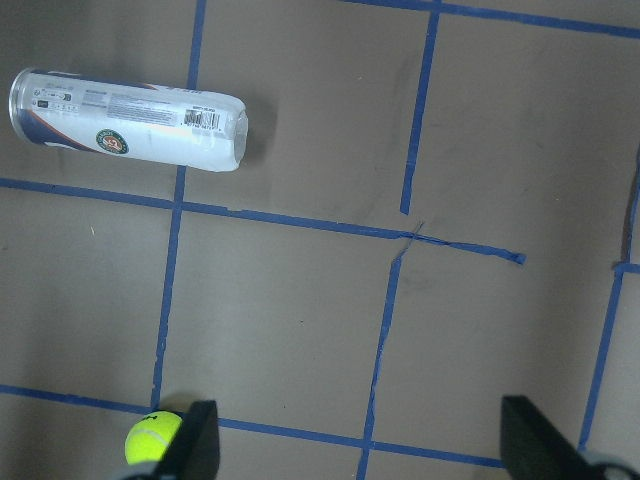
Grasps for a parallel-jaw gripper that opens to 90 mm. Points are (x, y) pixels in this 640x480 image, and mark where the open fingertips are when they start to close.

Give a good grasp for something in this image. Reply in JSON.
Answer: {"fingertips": [[129, 167], [138, 75]]}

